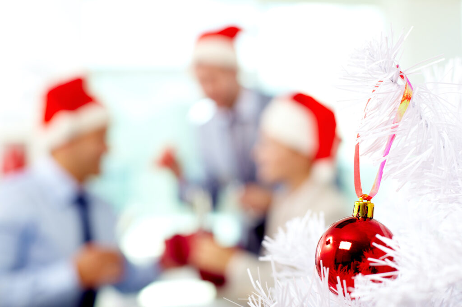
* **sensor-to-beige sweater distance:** 7 feet
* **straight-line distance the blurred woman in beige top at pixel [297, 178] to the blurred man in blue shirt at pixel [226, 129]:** 2 feet
